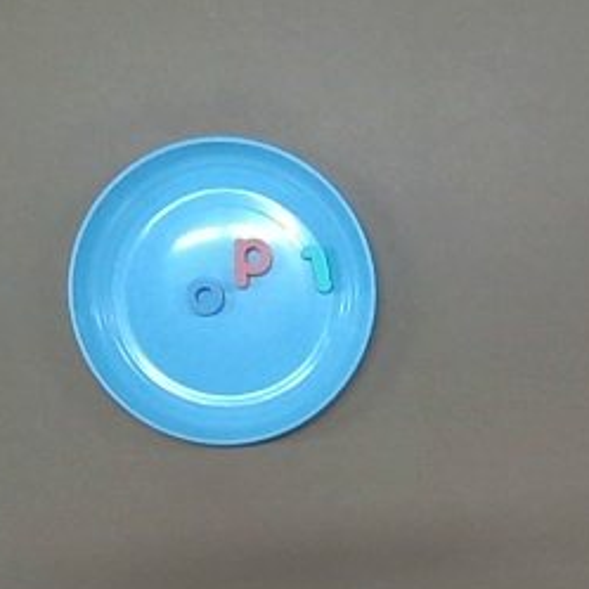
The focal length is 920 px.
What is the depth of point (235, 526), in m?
0.633
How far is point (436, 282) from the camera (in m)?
0.620
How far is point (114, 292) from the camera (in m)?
0.604
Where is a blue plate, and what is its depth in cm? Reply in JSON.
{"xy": [223, 285], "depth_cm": 60.9}
